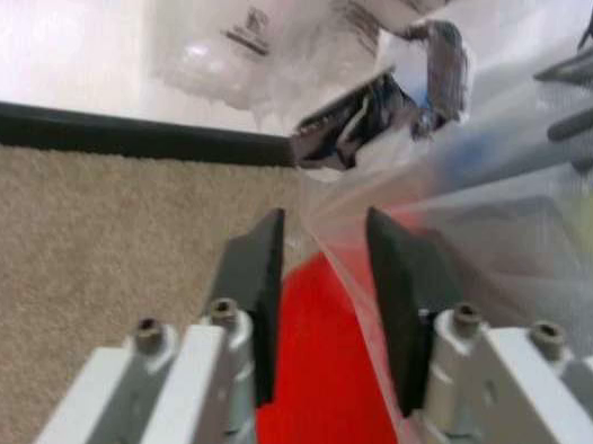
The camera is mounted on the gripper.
Need depth of pixel (104,218) from the camera.
A) 444 mm B) 861 mm
=> A
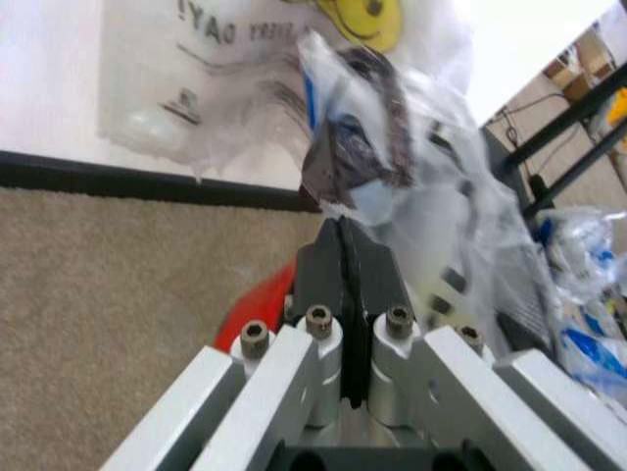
Need depth of pixel (105,186) from the camera.
A) 129 mm B) 473 mm C) 247 mm
=> B
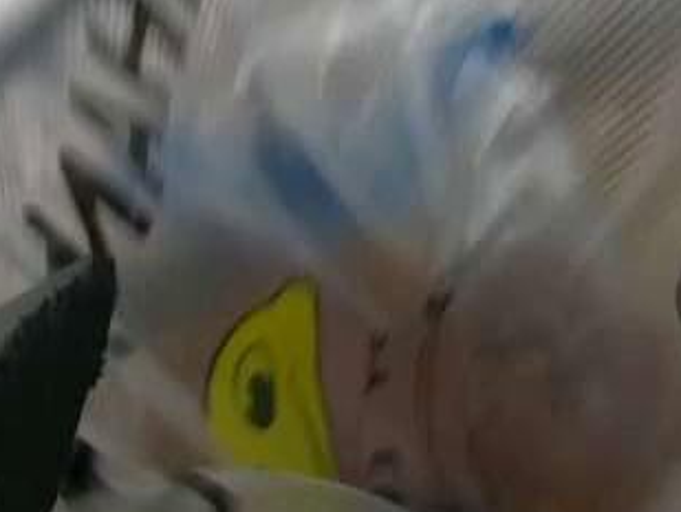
Need depth of pixel (34,166) from the camera.
A) 208 mm B) 350 mm C) 123 mm
=> A
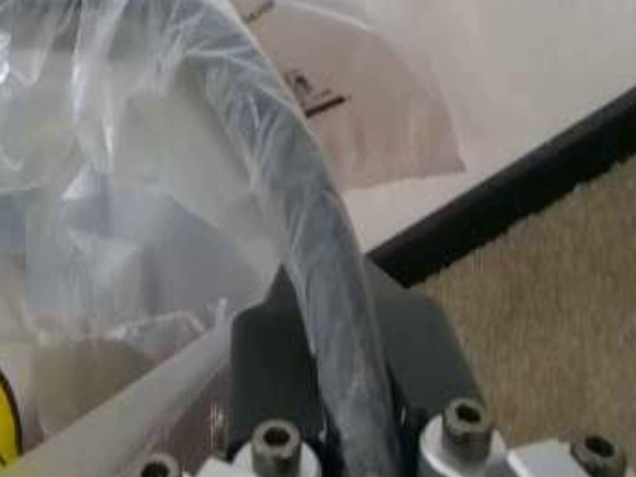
Need depth of pixel (592,159) from the camera.
A) 993 mm B) 525 mm
=> B
